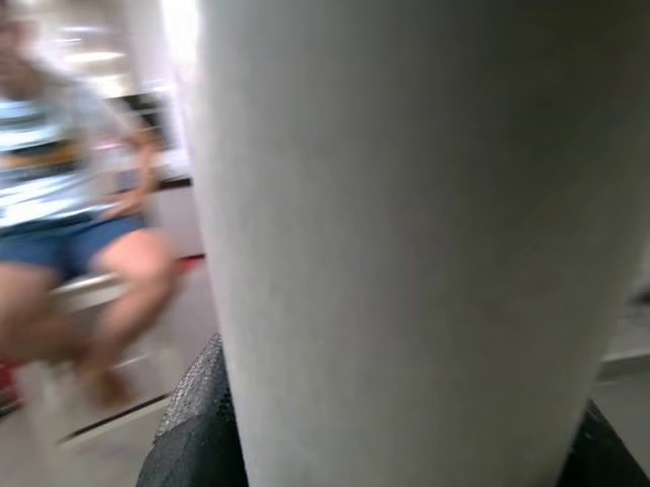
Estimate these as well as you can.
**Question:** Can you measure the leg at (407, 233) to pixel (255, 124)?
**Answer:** 2.0 cm

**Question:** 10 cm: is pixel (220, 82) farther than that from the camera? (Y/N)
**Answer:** N

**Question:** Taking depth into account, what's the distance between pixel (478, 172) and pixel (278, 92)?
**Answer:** 2.1 cm

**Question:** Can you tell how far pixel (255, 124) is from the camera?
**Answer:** 4.3 cm

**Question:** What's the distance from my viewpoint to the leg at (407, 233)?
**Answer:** 4.2 cm

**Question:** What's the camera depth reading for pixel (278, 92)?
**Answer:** 4.0 cm

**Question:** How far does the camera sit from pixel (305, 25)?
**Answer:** 3.7 cm

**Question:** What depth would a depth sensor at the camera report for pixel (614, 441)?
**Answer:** 6.3 cm

